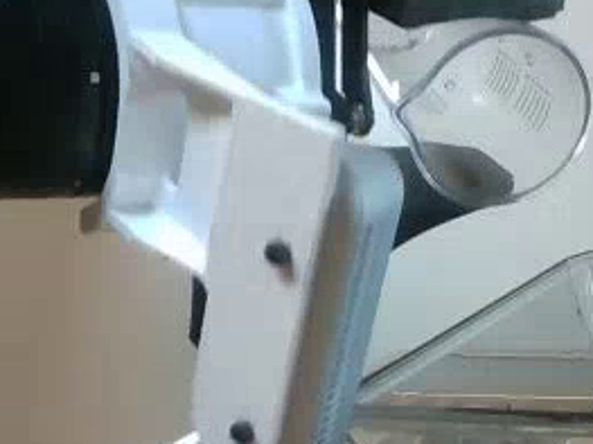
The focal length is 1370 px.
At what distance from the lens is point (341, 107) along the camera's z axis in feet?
1.11

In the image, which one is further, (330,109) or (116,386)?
(116,386)

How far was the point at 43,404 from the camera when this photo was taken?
1.61 m

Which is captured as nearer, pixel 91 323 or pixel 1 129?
pixel 1 129

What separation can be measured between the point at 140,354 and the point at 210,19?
1214 millimetres

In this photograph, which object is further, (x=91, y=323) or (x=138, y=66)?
(x=91, y=323)

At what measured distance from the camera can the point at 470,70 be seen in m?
0.39

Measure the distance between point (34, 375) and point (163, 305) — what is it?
0.725 ft

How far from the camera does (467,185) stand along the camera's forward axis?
0.39 metres

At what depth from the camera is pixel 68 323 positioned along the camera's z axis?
1566 millimetres

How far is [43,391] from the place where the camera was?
160.9cm

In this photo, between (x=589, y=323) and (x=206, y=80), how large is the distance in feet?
0.66

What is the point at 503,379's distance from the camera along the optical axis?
1.282 feet

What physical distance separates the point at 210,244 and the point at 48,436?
137.0 centimetres

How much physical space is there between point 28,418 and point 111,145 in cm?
135.7

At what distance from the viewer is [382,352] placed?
1.35 metres

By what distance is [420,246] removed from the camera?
130.3 cm

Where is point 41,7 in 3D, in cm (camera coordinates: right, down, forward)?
(-5.8, -4.8, 32.5)

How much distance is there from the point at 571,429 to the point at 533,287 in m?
0.14

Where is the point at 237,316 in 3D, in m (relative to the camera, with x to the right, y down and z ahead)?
(-0.013, 0.021, 0.301)

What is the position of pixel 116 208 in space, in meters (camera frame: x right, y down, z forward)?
(-0.042, -0.003, 0.326)
